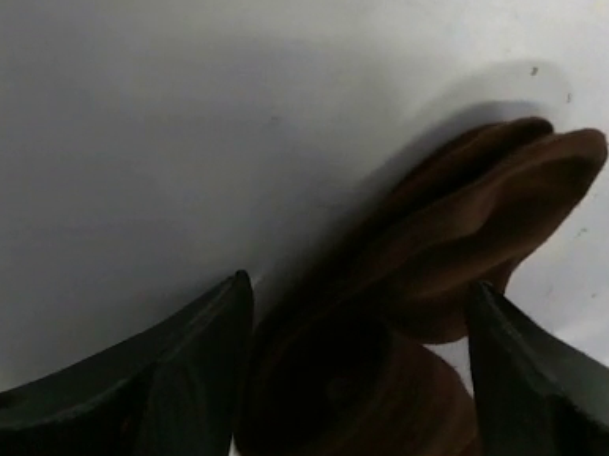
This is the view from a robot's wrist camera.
Operator: Point 70,117 is it farther from camera than point 486,81?
Robot: nope
Operator: How far is point 576,85 from me, looking through this camera, in inches? A rough figure will do. Write numbers in words.
Robot: eight inches
Operator: Quick one: depth of point 291,54, in inches? A rough figure will do. Write numbers in words.
Robot: five inches
Operator: From the camera, how far is point 308,16, in inches? A rough figure will do. Write numbers in words.
Robot: five inches
Operator: How far from the camera would you say point 464,234 is, in inches? A rough figure will do. Write numbers in words.
Robot: seven inches
